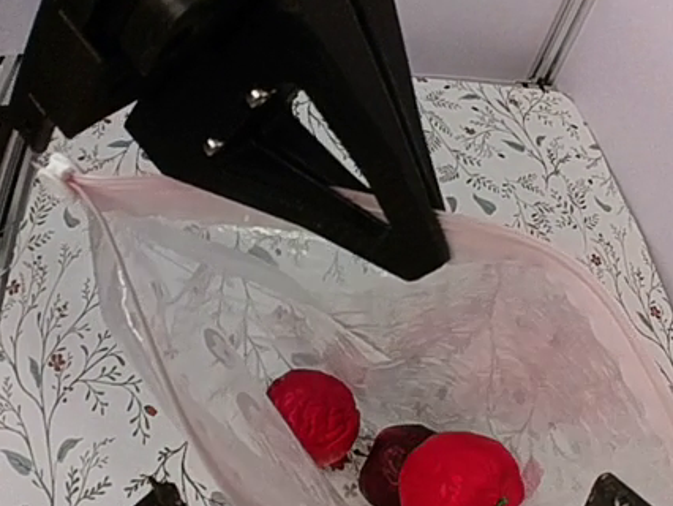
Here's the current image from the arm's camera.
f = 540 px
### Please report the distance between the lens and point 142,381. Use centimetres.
42.4 centimetres

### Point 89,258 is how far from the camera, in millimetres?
480 millimetres

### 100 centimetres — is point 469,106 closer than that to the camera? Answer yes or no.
yes

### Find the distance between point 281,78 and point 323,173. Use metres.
0.041 metres

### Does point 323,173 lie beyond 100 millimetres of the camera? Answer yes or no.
yes

